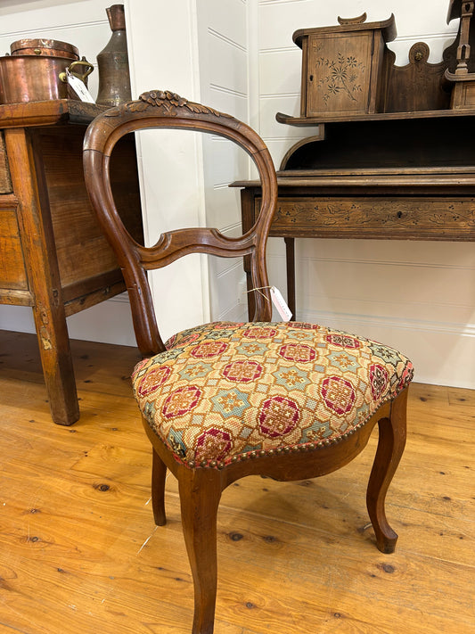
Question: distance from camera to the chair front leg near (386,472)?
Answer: ~145 cm.

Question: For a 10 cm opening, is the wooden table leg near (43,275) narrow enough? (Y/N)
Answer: Y.

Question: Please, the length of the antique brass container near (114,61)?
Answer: ~28 cm.

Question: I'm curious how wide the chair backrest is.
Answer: ~36 cm.

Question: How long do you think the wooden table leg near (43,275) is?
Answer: ~77 cm.

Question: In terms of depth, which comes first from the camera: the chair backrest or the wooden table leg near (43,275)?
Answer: The chair backrest.

